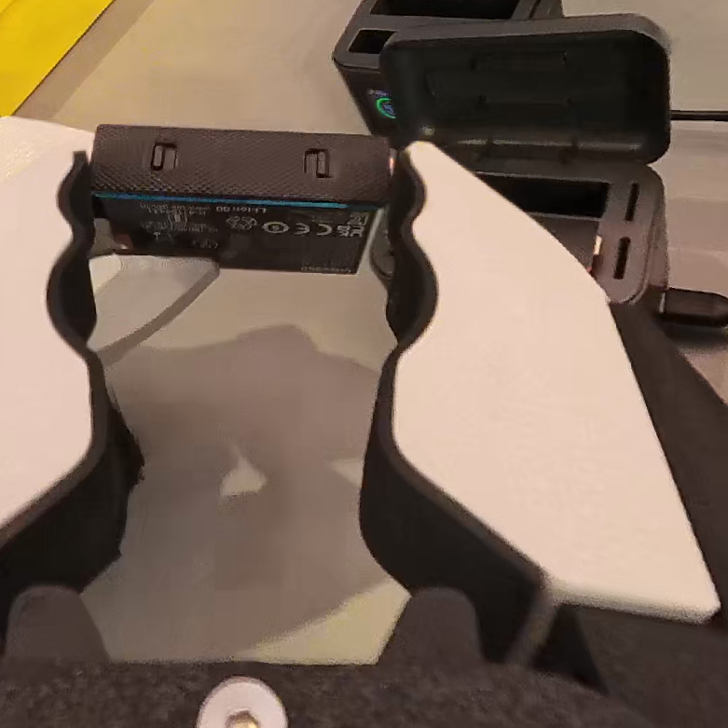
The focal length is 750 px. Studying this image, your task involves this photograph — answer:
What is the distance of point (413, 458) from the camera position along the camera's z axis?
0.08m

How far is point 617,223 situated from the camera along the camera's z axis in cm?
20.7

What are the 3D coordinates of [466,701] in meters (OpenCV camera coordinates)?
(0.006, 0.022, 0.059)

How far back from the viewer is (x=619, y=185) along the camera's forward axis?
0.694ft

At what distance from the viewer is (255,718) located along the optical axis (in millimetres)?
57

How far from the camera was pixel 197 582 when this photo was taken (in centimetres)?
26.0

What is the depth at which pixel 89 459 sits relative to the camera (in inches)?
2.83

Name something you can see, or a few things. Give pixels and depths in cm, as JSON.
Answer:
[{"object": "black battery", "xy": [234, 213], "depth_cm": 13.8}]

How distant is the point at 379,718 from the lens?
57 mm

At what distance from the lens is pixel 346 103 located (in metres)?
0.33
